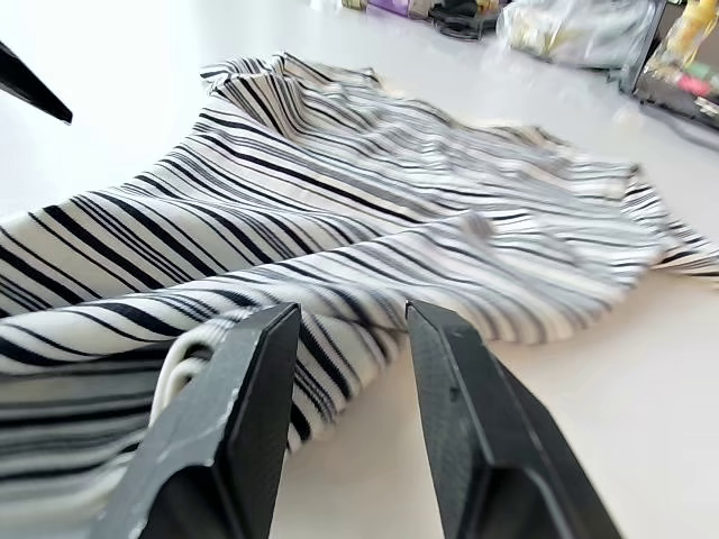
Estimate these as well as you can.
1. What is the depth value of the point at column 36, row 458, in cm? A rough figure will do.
About 9 centimetres
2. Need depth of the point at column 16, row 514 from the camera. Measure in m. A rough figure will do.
About 0.09 metres
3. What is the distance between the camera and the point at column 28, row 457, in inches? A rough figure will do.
About 4 inches
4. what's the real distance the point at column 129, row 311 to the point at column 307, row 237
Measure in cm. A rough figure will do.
About 8 centimetres
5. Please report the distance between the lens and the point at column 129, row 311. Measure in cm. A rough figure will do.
About 10 centimetres
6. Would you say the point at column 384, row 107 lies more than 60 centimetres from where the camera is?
No
